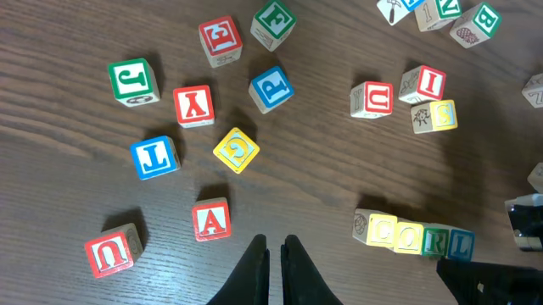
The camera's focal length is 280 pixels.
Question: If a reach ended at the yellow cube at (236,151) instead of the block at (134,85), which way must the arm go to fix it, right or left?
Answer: Left.

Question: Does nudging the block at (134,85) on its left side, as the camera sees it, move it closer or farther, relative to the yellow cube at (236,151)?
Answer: Closer.

